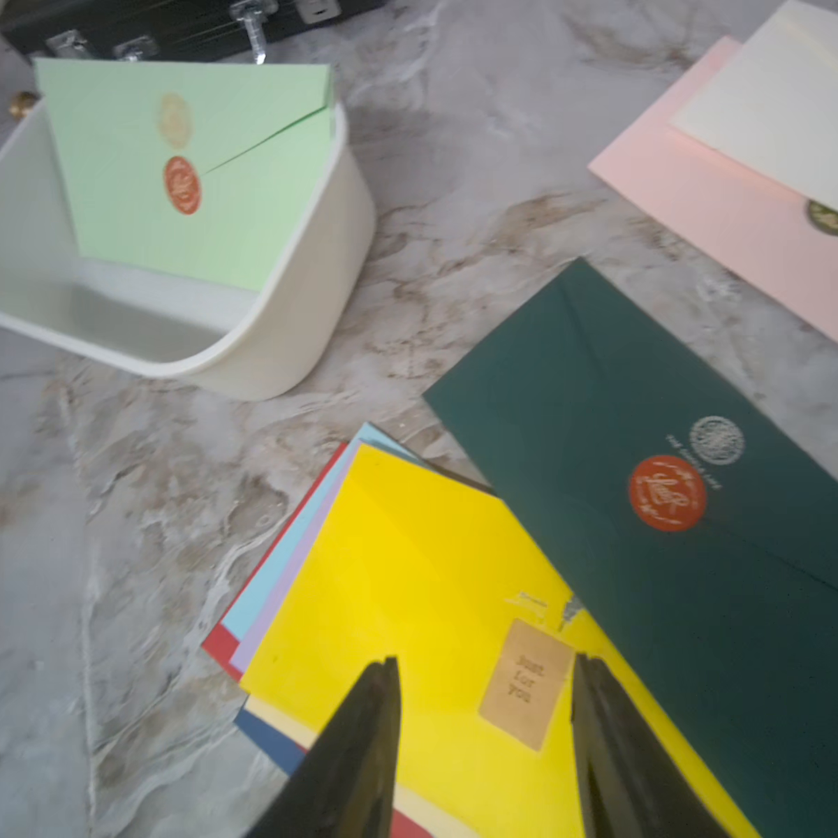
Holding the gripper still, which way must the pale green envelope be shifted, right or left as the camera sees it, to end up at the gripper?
Right
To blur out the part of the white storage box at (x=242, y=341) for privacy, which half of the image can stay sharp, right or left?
Right
